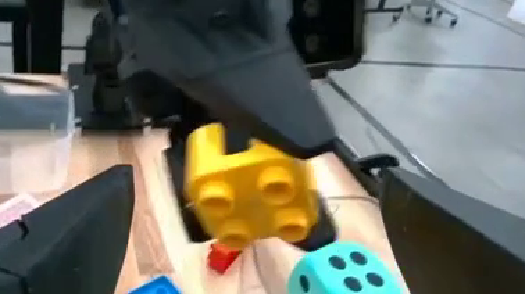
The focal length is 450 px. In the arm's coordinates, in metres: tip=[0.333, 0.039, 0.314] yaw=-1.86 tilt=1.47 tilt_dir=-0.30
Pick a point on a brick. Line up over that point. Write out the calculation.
Brick: pixel (245, 182)
Going straight down, the gripper lands at: (245, 245)
Offset right in the picture ≈ -0.003 m
Offset up in the picture ≈ 0.009 m
Picture right, in the arm's axes = (cos(yaw), sin(yaw)) = (cos(-1.86), sin(-1.86)) = (-0.285, -0.958)
Picture up, in the arm's axes = (-sin(yaw), cos(yaw)) = (0.958, -0.285)
Move = offset right × picture right + offset up × picture up = -0.003 × (-0.285, -0.958) + 0.009 × (0.958, -0.285) = (0.009, 0.000) m
Goal = tip + move = (0.333, 0.039) + (0.009, 0.000) = (0.342, 0.039) m
Distance to move = √(0.009² + 0.000²) = 0.009 m
Already lined up (within 0.02 m)? 0.009 < 0.02, so yes
